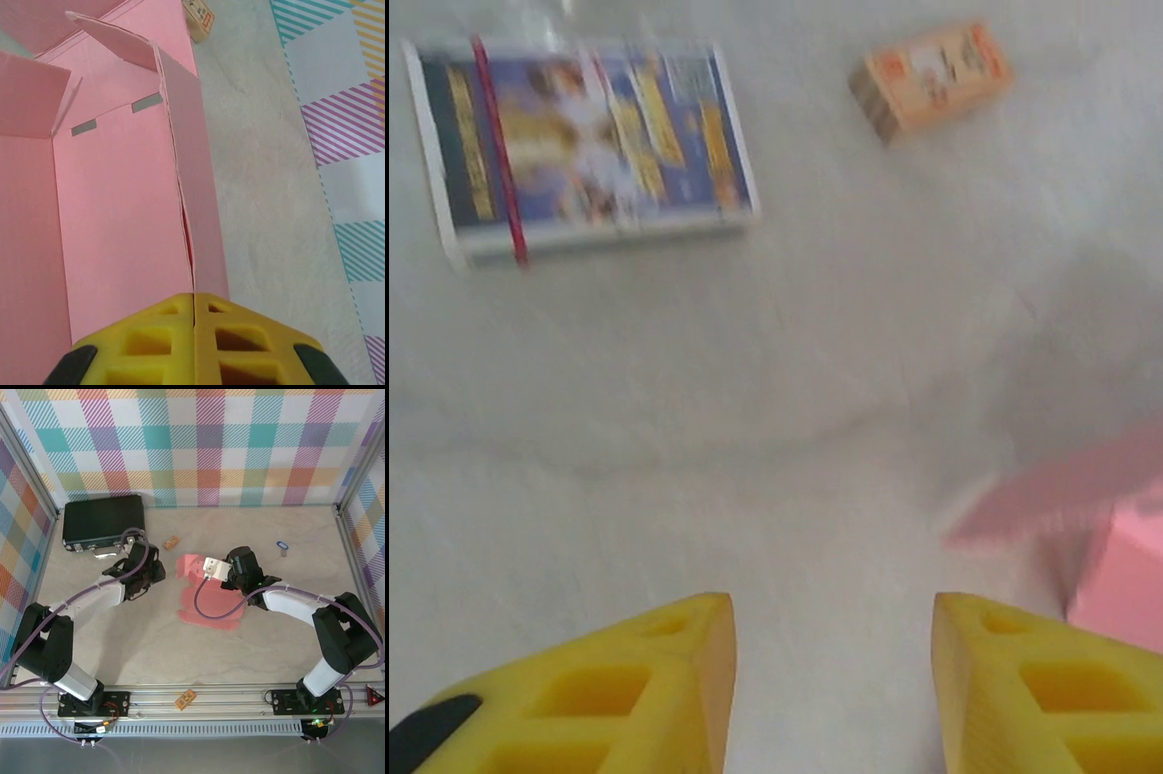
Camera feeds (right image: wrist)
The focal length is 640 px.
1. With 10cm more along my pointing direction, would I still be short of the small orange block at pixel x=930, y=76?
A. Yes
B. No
A
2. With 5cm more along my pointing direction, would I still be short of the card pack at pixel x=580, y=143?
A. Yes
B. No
A
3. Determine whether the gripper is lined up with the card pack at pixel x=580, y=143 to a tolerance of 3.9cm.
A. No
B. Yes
A
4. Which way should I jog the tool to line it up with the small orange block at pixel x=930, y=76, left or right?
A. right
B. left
A
